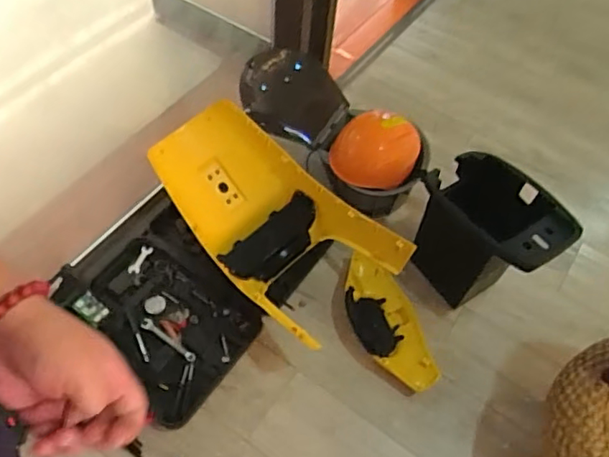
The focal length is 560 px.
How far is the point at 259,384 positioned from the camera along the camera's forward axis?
1.31 m

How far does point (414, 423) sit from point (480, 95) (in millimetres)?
1086

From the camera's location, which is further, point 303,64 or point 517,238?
point 303,64

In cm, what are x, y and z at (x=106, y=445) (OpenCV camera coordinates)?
(-14.2, 15.6, 40.5)

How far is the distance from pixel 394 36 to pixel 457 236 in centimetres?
107.4

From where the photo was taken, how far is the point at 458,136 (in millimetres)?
1807

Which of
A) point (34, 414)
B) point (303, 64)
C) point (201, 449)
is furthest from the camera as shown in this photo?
point (303, 64)

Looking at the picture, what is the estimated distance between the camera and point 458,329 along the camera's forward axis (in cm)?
141.0

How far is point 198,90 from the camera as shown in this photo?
1961mm

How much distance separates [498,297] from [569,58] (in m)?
0.93

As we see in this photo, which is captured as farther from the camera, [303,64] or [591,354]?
[303,64]

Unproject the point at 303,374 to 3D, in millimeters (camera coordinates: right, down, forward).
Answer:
(-3, 346, 1332)

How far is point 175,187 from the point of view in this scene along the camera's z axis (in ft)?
4.71

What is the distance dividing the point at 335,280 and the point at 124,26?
152.6 cm

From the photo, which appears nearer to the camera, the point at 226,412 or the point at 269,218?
the point at 226,412

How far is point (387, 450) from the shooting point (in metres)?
1.25

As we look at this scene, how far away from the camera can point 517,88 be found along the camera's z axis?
184.5 cm

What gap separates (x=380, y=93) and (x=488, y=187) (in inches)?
27.04

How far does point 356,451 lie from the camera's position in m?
1.25

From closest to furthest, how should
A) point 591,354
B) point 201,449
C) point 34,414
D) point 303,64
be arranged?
point 34,414 < point 591,354 < point 201,449 < point 303,64

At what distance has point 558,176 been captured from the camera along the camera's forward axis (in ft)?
5.60

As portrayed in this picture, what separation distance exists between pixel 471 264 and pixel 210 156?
68.0 cm

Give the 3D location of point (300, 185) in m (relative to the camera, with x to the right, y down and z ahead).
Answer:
(-0.010, -0.109, 1.416)
